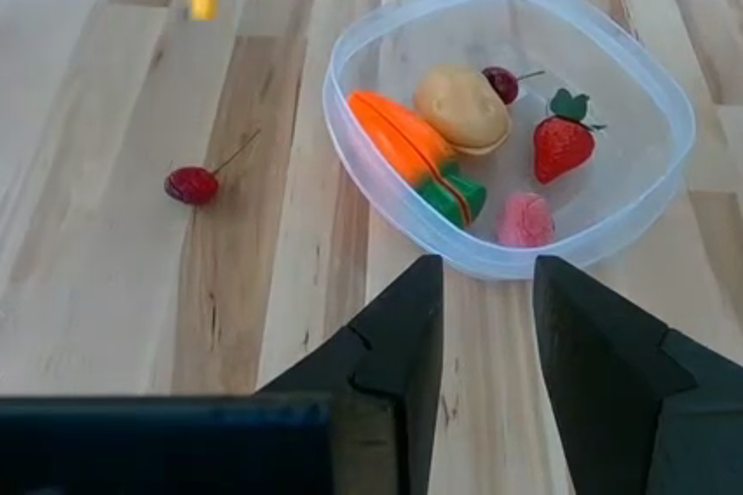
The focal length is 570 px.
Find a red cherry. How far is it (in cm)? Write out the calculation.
Location: (192, 185)
Endpoints: (164, 186), (218, 186)
Size in the image = 218 - 164 = 54 px
Real size ≈ 2.5 cm
Depth = focal length * real size / size in the image = 570 * 2.5 / 54 = 26.4 cm
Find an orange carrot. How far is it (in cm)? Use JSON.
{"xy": [400, 138], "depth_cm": 26.6}
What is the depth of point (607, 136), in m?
0.342
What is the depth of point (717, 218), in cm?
32.1
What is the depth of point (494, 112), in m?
0.284
